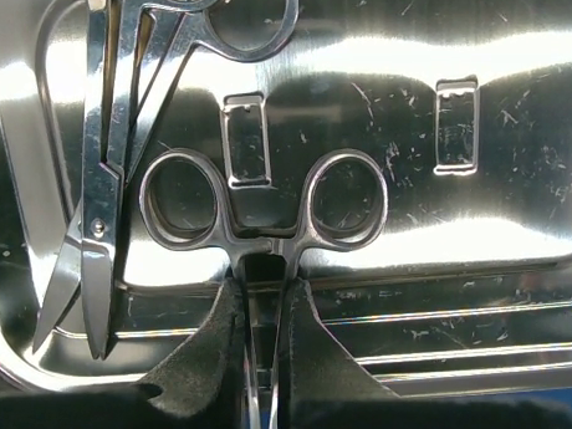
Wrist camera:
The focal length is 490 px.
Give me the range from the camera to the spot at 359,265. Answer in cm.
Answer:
14.5
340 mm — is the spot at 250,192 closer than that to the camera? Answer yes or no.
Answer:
Yes
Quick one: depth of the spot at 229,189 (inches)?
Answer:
5.5
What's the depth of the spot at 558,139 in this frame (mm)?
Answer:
134
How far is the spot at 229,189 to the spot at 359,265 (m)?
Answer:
0.045
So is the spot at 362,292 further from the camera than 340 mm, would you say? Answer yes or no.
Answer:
No
